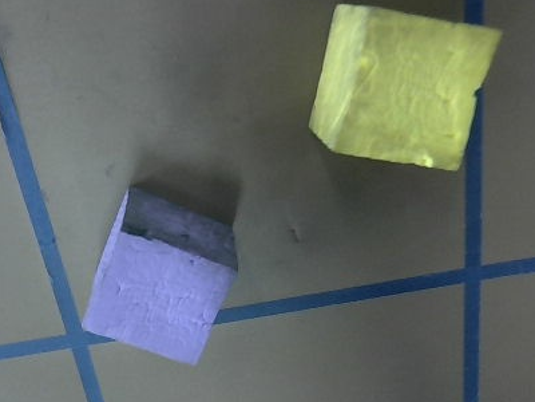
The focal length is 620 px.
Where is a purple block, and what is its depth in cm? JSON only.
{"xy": [162, 290], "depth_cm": 29.6}
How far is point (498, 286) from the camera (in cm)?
37.2
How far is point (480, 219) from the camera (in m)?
0.353
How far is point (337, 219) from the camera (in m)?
0.349
